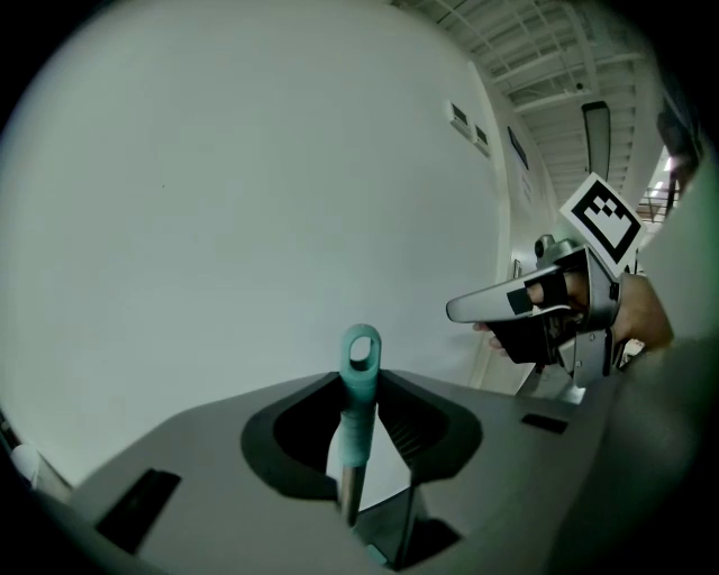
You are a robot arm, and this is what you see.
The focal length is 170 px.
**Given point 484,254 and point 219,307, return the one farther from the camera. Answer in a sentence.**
I'd go with point 484,254.

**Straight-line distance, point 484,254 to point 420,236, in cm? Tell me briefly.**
26.1 cm or so.

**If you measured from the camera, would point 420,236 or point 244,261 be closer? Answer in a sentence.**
Point 244,261 is nearer.

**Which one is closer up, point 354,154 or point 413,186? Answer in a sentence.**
The closer one is point 354,154.

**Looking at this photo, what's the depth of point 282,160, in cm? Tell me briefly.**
Close to 17.0 cm.

